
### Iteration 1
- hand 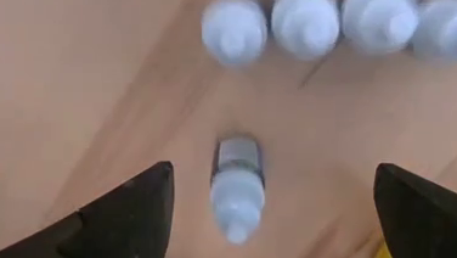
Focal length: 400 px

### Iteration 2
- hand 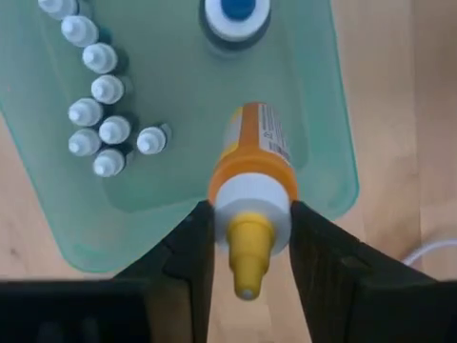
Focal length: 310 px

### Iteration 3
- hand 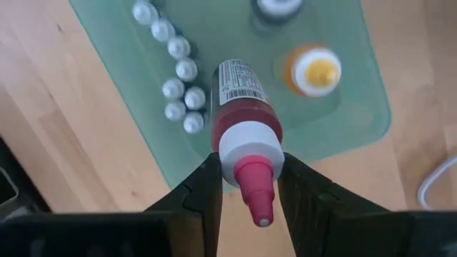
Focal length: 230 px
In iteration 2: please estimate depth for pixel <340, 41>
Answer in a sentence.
The camera sees pixel <340, 41> at a depth of 0.225 metres.
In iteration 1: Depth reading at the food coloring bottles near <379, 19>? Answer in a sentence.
As far as I can tell, the food coloring bottles near <379, 19> is 0.091 metres from the camera.
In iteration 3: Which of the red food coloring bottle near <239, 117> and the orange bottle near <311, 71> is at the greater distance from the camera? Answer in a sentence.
Of the red food coloring bottle near <239, 117> and the orange bottle near <311, 71>, the more distant from the viewpoint is the orange bottle.
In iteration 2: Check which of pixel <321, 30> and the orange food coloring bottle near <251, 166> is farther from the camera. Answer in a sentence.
Comparing the orange food coloring bottle near <251, 166> and pixel <321, 30>, the more distant object is pixel <321, 30>.
